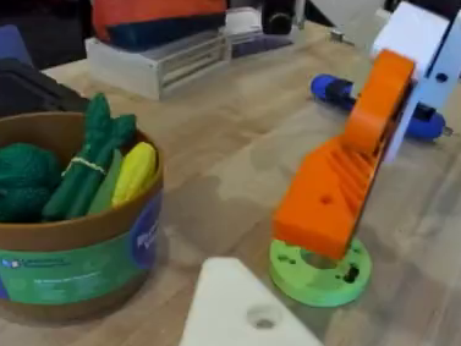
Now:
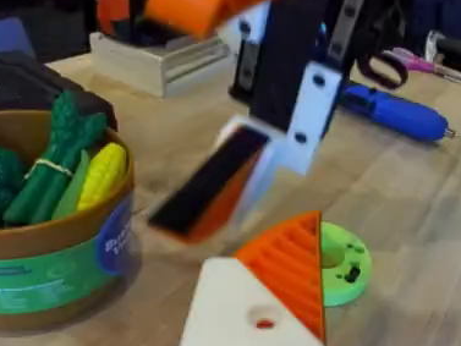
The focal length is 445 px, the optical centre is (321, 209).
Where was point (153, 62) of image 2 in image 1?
[149, 67]
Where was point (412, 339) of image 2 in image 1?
[413, 338]
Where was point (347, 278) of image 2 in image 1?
[346, 278]
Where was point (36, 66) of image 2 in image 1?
[32, 73]
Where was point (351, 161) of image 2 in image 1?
hidden
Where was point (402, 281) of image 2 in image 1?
[402, 281]
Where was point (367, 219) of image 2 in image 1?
[365, 219]
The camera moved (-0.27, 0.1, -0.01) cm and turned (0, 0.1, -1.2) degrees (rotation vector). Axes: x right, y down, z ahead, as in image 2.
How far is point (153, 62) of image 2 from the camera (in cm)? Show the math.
Match in image 1: (149, 67)
Lens distortion: small
Without the rotation = (149, 67) rotated by (0, -0.1, 1.2) degrees = (151, 63)
Parallax in x = 151 - 153 = -2 px, too small to triangulate
Depth by eye: about 56.4 cm
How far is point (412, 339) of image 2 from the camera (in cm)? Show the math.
Match in image 1: (413, 338)
Lens distortion: small
Without the rotation = (413, 338) rotated by (0, -0.1, 1.2) degrees = (409, 340)
Parallax in x = 409 - 412 = -3 px, too small to triangulate
Depth by eye: about 35.4 cm
